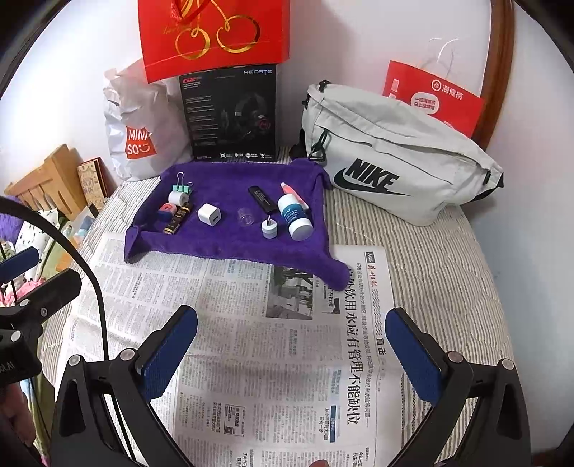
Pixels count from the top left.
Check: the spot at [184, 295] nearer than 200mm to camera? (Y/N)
N
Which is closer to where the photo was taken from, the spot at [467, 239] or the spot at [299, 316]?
the spot at [299, 316]
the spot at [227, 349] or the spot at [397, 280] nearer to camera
the spot at [227, 349]
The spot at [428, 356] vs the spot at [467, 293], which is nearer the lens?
the spot at [428, 356]
